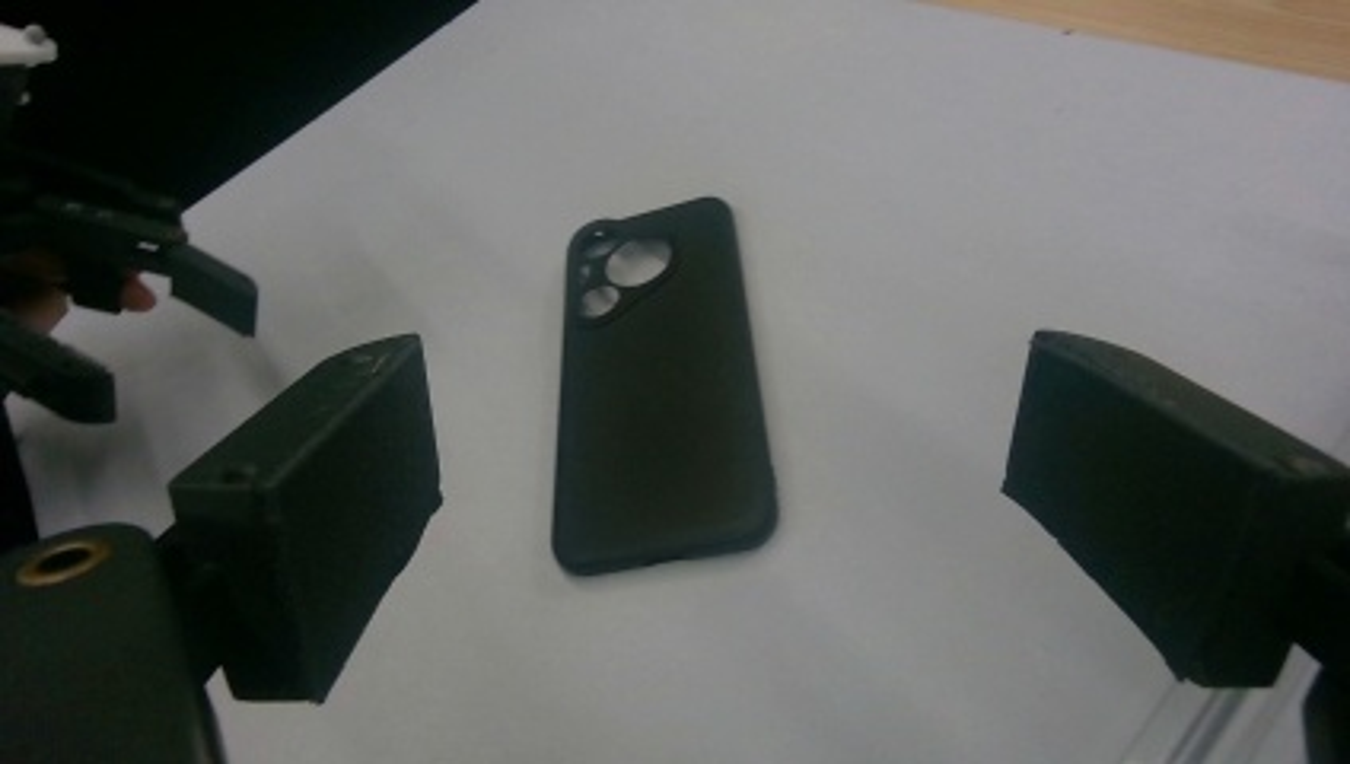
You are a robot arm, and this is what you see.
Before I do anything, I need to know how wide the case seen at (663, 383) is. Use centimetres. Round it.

8 cm

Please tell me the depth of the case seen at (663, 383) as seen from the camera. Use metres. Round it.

0.26 m

